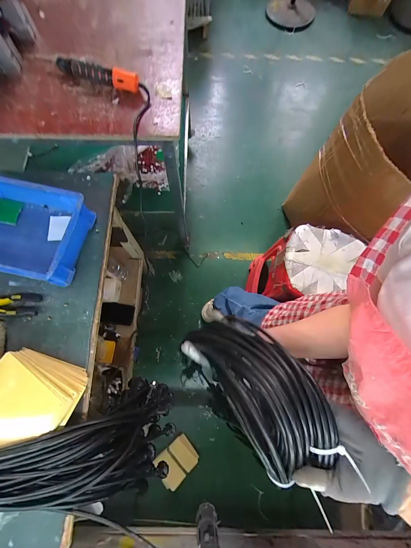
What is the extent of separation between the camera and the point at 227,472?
106.1 cm

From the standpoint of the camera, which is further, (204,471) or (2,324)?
(204,471)

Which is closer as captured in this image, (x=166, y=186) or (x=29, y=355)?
(x=29, y=355)

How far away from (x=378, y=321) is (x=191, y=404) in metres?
1.149

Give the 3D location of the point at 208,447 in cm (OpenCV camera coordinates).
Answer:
(1.6, 83.5, 110.3)

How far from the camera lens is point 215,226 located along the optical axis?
4.994 feet

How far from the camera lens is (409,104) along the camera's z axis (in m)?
1.056

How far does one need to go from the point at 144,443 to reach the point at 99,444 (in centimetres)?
12.9

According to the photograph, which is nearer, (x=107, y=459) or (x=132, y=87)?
(x=107, y=459)

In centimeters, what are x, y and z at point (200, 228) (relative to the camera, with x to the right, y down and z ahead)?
(-3.4, -29.4, 148.4)

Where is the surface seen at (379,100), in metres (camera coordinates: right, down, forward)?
(0.808, -0.803, 1.064)

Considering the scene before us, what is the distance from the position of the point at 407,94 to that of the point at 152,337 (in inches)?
65.00

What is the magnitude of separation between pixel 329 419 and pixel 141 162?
109.8cm

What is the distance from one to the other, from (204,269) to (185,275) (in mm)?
119

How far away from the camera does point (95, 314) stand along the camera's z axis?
0.532m

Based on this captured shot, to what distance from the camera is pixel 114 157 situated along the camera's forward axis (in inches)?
39.65

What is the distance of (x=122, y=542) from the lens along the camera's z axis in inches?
17.80

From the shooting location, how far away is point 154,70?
65.8 cm

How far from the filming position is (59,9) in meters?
0.594

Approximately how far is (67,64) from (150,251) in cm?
86.2

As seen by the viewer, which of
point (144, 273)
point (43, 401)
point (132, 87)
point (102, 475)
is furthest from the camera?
point (144, 273)

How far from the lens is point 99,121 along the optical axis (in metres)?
0.583

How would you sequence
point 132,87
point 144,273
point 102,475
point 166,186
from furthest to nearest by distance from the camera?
point 144,273 → point 166,186 → point 132,87 → point 102,475
